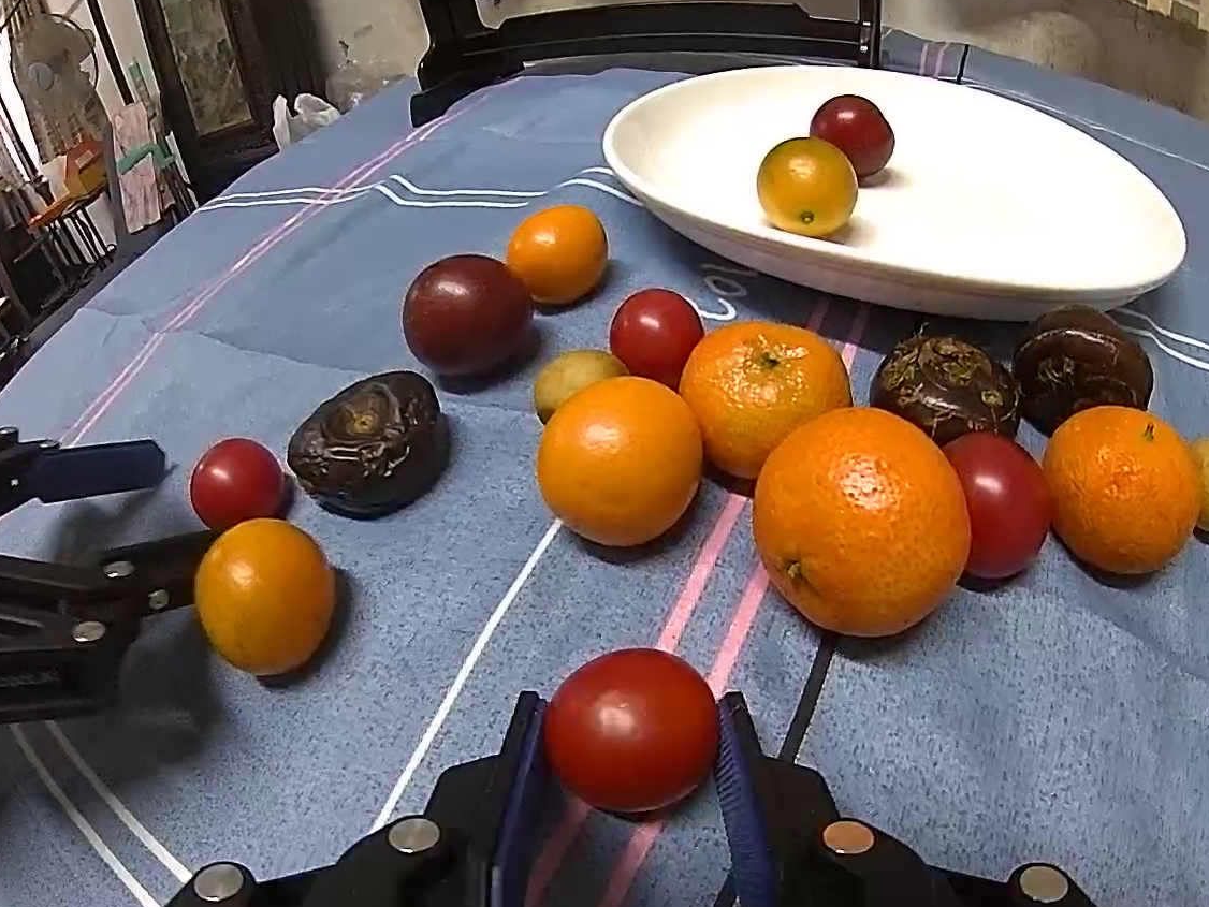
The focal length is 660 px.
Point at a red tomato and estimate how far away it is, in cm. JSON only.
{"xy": [630, 731], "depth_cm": 10.6}
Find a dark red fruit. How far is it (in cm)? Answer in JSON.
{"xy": [851, 132], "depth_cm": 23.3}
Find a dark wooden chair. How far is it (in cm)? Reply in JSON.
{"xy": [630, 19], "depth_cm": 38.5}
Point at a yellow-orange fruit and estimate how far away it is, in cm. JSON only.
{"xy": [804, 186], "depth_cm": 19.9}
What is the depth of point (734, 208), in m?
0.25
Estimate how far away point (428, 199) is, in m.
0.31
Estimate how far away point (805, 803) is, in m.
0.09
